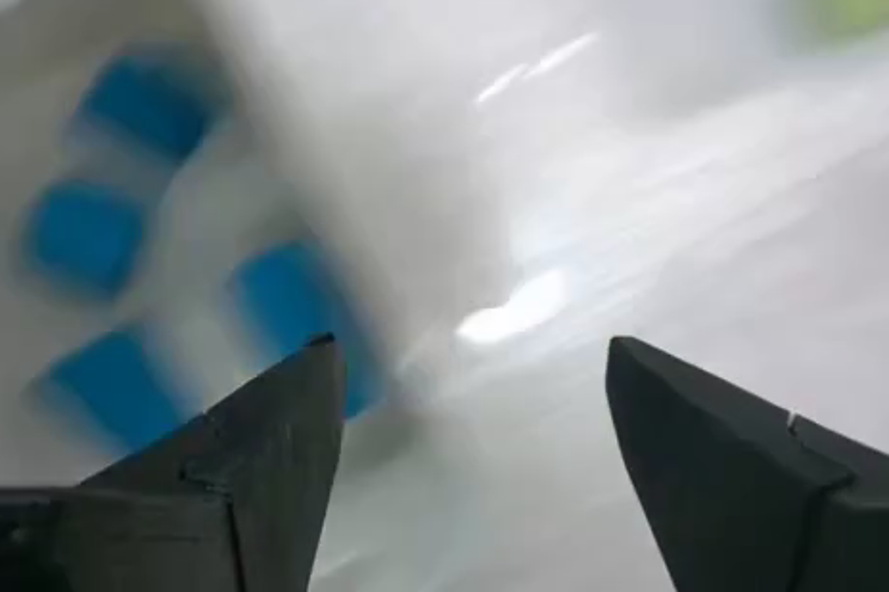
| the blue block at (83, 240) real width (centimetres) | 4.0 |
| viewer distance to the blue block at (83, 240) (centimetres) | 22.5 |
